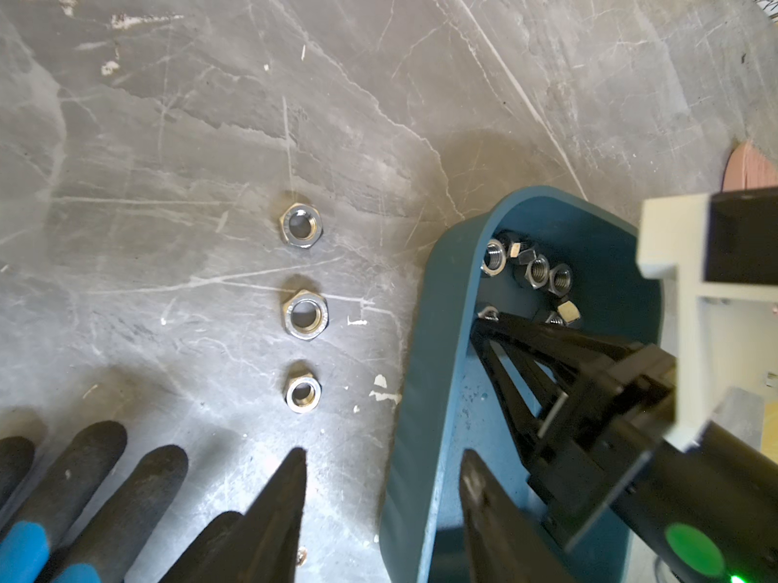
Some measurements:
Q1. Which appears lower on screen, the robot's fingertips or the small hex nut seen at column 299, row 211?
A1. The robot's fingertips.

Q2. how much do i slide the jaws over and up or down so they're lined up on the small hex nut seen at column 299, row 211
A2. Left by 4.1 cm and up by 4.2 cm.

